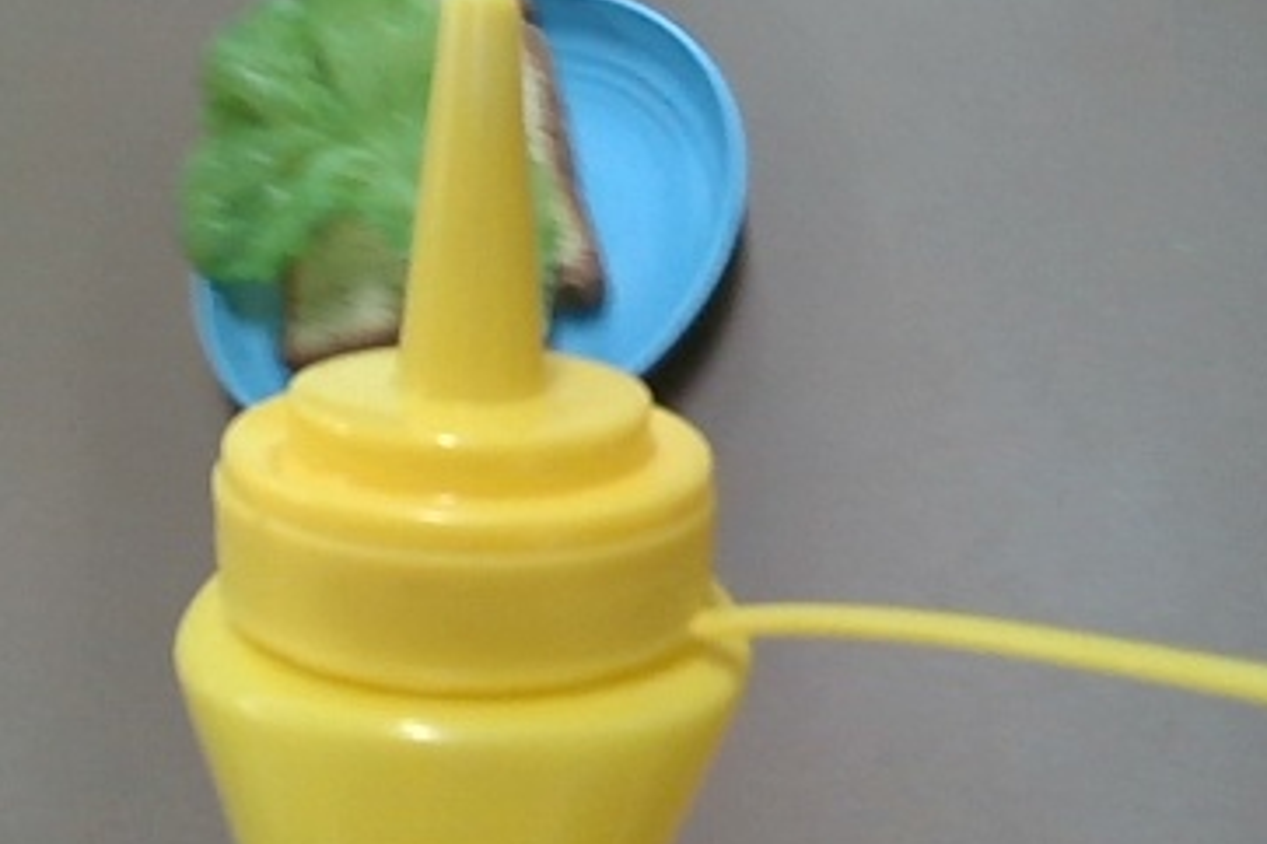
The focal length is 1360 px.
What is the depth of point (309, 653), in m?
0.092
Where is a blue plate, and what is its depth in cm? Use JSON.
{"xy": [659, 138], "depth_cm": 46.0}
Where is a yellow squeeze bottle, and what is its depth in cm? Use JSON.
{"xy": [463, 698], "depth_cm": 9.2}
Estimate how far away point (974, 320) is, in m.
0.415
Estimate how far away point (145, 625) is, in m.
0.460
